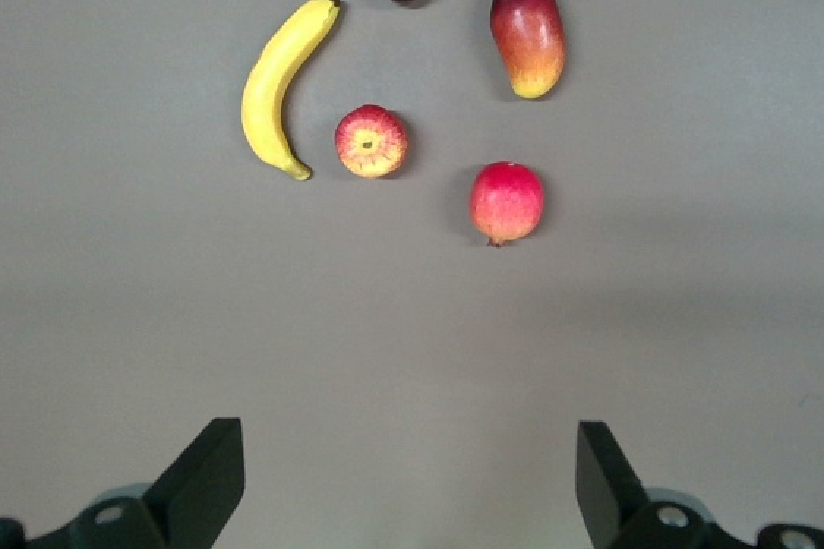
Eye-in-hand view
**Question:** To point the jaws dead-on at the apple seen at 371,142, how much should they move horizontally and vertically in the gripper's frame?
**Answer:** Move 2.5 in left and 4.7 in up.

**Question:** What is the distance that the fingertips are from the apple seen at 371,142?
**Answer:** I'd put it at 16.9 in.

